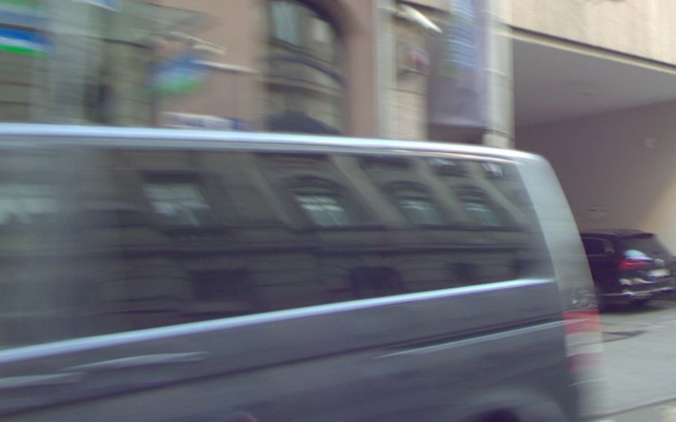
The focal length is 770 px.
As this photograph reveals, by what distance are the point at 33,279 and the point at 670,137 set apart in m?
14.9

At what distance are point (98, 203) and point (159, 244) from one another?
9.4 inches

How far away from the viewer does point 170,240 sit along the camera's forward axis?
2.57 m

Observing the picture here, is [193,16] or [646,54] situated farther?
[646,54]

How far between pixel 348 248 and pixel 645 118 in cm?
1432

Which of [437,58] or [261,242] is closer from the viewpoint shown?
[261,242]

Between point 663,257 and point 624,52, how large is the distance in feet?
12.7

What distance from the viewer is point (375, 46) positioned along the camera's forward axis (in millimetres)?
9024

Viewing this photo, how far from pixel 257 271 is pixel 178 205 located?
338 mm

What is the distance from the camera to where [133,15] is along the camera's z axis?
24.9 ft

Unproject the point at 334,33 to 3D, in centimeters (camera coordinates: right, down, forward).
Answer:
(-3, -197, 902)

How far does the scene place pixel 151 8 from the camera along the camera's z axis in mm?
6559

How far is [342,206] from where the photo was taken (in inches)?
122

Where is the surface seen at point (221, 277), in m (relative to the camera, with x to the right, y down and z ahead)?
(-0.39, 0.22, 2.70)

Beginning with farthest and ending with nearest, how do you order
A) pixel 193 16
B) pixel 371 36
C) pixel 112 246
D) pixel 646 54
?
pixel 646 54, pixel 371 36, pixel 193 16, pixel 112 246

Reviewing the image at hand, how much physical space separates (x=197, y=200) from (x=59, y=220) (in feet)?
1.51

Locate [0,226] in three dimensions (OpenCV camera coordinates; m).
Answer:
(-0.93, 0.04, 2.29)

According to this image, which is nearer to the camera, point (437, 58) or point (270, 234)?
point (270, 234)

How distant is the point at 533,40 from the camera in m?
10.6

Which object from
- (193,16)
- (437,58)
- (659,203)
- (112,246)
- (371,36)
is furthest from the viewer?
(659,203)

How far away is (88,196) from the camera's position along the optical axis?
2.53 metres

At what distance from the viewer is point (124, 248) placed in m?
2.52

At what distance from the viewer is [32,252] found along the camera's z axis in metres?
2.36
